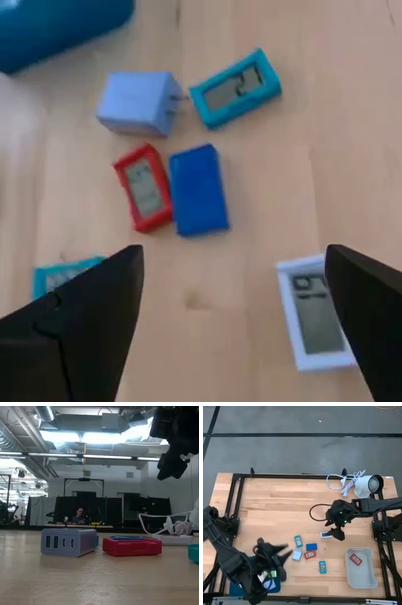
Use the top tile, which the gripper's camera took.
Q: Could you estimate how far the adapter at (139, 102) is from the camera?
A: ~282 mm
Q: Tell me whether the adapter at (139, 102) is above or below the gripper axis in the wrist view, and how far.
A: 27 mm up
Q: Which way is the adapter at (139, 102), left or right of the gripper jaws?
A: left
